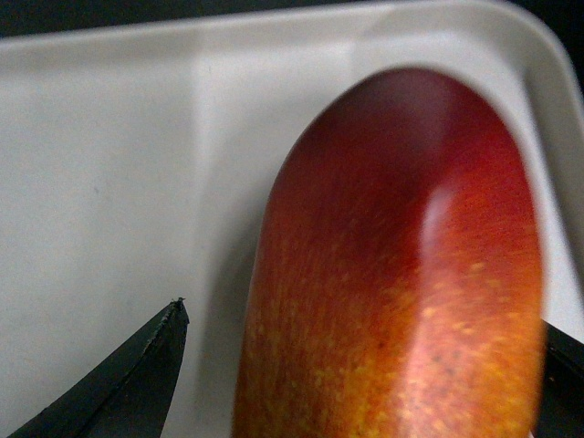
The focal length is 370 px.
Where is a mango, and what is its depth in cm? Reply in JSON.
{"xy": [393, 273], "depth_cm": 5.8}
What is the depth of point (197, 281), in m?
0.112
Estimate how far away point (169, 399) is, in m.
0.089
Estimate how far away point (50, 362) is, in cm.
10.8
